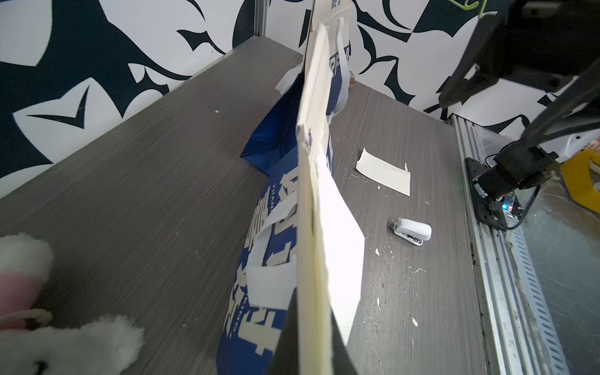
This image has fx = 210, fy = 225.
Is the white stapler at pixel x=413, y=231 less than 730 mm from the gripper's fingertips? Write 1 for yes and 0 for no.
1
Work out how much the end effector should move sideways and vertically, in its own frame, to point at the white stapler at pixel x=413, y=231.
right: 191 mm, then down: 156 mm
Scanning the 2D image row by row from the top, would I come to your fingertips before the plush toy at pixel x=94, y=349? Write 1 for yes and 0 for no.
1
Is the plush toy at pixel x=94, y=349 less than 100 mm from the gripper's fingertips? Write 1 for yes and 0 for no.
0
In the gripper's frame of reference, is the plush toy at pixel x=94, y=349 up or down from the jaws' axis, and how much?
down: 126 mm
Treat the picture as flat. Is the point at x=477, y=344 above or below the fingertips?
below
